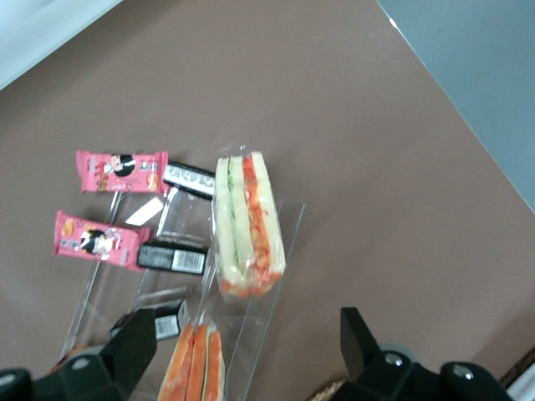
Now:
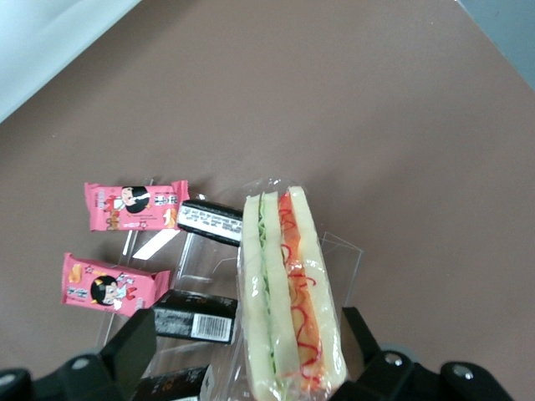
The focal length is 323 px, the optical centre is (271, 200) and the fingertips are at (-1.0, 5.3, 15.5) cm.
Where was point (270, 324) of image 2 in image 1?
[235, 236]
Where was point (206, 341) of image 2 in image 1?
[184, 273]
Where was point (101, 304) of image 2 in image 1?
[90, 253]
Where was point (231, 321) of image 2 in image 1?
[204, 256]
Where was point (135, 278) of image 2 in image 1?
[121, 232]
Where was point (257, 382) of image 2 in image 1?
[226, 267]
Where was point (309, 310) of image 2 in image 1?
[262, 227]
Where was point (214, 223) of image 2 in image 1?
[192, 179]
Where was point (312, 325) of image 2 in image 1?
[264, 236]
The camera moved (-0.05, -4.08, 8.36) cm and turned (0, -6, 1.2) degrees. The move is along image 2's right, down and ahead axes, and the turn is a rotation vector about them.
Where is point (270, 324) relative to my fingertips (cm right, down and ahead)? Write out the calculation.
In image 1: (235, 236)
Lens distortion: small
Without the rotation = (235, 236) rotated by (0, 6, -1.2) degrees = (270, 236)
Parallax in y = 236 - 324 = -88 px
Pixels from centre = 236 - 200 = 36 px
Depth = (focal length · move down - pixels from centre · move ahead) / parallax = (323 · (-4.08) - 36 · 8.36) / (-88) = (-1317.84 - 300.96) / (-88) = -1618.8 / (-88) = 18.4 cm
Right of the camera = (x - centre x) · depth / focal length = (270 - 271) · 18.4 / 323 = -0.1 cm
Down from the camera = (y - centre y) · depth / focal length = (324 - 200) · 18.4 / 323 = 7.1 cm
Offset = (right, down, depth) - fingertips = (-0.1, 7.1, 18.4) - (-1.0, 5.3, 15.5) = (0.9, 1.8, 2.9) cm
If I closed now, would that point be between the fingertips? no
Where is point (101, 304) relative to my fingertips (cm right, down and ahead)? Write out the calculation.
In image 1: (90, 253)
Lens distortion: small
Without the rotation = (90, 253) rotated by (0, 6, -1.2) degrees = (133, 254)
Parallax in y = 254 - 304 = -50 px
Pixels from centre = 254 - 200 = 54 px
Depth = (focal length · move down - pixels from centre · move ahead) / parallax = (323 · (-4.08) - 54 · 8.36) / (-50) = (-1317.84 - 451.44) / (-50) = -1769.28 / (-50) = 35.4 cm
Right of the camera ≈ -18.8 cm
Down from the camera ≈ 11.5 cm
Offset = (right, down, depth) - fingertips = (-18.8, 11.5, 35.4) - (-1.0, 5.3, 15.5) = (-17.8, 6.2, 19.9) cm
If I closed now, would that point be between the fingertips? no
